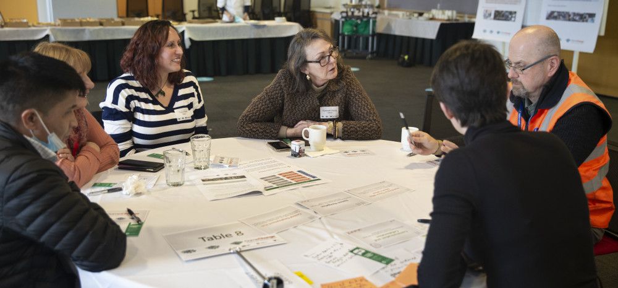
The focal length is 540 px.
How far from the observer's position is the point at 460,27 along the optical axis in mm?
9914

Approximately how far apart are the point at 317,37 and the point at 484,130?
165cm

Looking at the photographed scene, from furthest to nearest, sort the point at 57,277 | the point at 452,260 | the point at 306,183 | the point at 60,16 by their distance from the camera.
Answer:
the point at 60,16
the point at 306,183
the point at 57,277
the point at 452,260

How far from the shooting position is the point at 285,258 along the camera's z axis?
4.58 ft

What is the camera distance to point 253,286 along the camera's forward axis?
1.26m

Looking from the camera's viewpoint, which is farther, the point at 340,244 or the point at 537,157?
the point at 340,244

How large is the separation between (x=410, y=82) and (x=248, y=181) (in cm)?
687

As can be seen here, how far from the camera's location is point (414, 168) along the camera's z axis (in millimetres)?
2168

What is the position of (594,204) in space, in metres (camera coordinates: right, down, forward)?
(1.08, 0.23, 2.04)

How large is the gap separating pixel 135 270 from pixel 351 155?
1214mm

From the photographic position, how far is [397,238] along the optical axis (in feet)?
5.01

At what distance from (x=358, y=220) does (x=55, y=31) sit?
6.41 metres

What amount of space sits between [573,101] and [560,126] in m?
0.11

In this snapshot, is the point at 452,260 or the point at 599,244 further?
the point at 599,244

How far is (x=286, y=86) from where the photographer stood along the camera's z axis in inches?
108

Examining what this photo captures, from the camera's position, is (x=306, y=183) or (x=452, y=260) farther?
(x=306, y=183)

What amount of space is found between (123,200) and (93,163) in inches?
10.8

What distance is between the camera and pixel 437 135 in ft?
11.0

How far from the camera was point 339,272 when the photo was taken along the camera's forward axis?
52.5 inches

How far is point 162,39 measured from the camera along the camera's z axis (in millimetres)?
2707

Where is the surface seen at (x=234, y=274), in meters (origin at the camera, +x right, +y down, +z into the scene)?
(-0.18, 0.31, 1.31)

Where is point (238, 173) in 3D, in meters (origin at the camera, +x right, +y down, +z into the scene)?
(-0.27, 0.11, 2.06)

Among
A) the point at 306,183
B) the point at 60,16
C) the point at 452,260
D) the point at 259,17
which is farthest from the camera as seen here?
the point at 259,17
